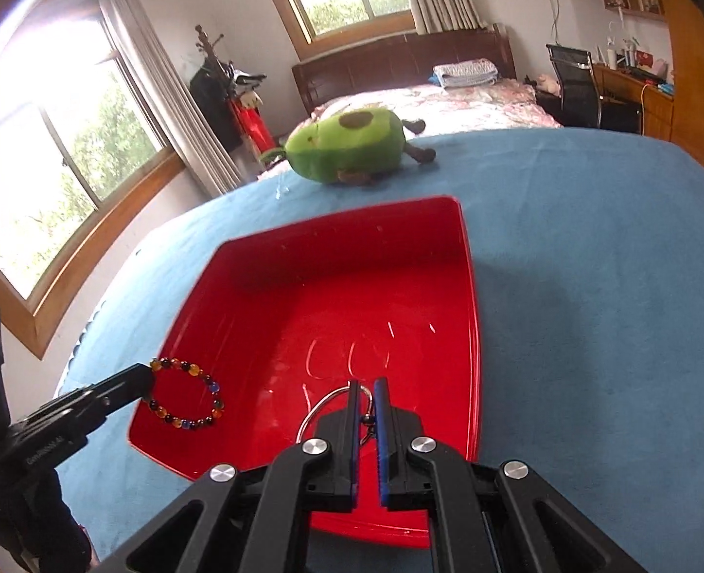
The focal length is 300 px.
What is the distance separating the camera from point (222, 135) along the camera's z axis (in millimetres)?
1875

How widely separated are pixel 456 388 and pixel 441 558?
15.8 cm

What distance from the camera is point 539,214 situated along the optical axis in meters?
0.266

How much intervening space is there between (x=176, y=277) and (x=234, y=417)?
33.8cm

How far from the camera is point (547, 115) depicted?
121.6cm

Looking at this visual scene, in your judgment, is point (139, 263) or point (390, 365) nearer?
point (390, 365)

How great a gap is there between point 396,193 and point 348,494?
1.192 feet

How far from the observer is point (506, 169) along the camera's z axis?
33.8 cm

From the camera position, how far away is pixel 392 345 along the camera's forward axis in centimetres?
22.9

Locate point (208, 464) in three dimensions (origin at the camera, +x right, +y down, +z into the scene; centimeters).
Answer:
(-12.7, 15.0, 20.3)

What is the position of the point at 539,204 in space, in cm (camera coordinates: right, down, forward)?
(20.6, -9.6, 27.6)

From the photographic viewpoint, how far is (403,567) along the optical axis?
0.116 meters

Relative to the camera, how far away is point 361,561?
0.410 ft

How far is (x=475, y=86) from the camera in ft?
5.241

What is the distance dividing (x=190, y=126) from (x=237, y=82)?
1.692 feet

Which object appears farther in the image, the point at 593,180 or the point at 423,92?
the point at 423,92

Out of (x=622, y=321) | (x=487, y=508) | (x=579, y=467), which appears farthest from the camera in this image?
(x=622, y=321)

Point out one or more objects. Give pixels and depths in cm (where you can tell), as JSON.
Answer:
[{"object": "green avocado plush toy", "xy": [346, 142], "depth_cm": 38.1}, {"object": "silver bangle", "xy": [318, 407]}, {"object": "red tray", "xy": [250, 291], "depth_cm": 33.5}]
